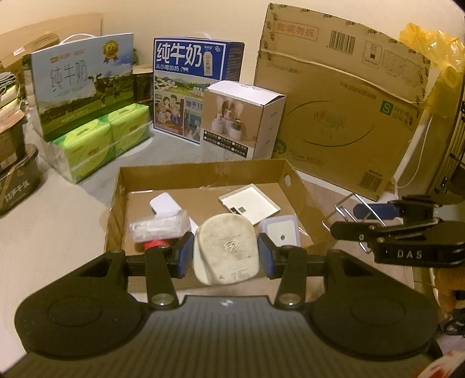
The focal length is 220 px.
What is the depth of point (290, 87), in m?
0.43
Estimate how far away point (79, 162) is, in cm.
37.3
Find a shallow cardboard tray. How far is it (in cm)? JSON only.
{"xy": [113, 209], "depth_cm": 28.4}
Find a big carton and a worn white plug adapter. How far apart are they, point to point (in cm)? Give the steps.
Big carton: at (334, 116), depth ≈ 42.0 cm
Worn white plug adapter: at (227, 253), depth ≈ 13.2 cm
Offset in the image plane ≈ 30.6 cm
Depth offset = 42.0 − 13.2 = 28.8 cm
Straight-line distance = √(offset in the image plane² + depth offset²) = √(30.6² + 28.8²) = 42.0 cm
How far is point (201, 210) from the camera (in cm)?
38.7
